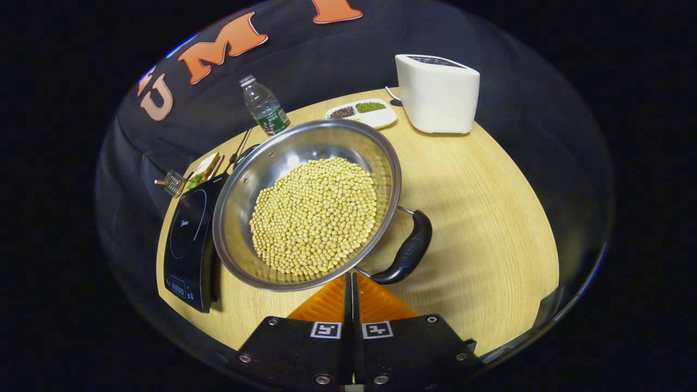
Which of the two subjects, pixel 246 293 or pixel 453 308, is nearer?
pixel 453 308

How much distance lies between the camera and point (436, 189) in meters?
0.217

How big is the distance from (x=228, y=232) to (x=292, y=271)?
0.117 metres

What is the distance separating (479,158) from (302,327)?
32.5cm

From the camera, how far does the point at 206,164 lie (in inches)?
15.45

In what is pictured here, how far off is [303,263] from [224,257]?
0.104 m

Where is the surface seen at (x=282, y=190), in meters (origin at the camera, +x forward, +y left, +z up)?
(0.260, 0.106, 0.017)

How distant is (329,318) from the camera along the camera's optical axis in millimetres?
74

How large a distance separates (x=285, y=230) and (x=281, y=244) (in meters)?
0.023

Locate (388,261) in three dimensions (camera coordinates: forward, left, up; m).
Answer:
(0.184, -0.044, -0.079)

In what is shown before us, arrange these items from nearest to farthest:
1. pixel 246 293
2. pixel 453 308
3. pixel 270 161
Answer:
pixel 453 308
pixel 246 293
pixel 270 161

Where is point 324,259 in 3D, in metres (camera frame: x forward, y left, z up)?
(0.184, 0.028, -0.075)

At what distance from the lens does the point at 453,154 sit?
24.0 centimetres

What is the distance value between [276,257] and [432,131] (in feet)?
1.088

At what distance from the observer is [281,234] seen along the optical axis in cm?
21.8

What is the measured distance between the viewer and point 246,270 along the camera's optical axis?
0.162m

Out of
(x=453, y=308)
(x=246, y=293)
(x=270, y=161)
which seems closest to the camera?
(x=453, y=308)

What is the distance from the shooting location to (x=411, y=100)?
233mm

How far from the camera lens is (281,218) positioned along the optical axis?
0.766 ft

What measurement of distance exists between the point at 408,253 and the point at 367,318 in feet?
0.301

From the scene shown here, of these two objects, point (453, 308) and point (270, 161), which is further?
point (270, 161)

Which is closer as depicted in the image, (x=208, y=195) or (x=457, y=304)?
(x=457, y=304)

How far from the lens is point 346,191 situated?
0.227 metres
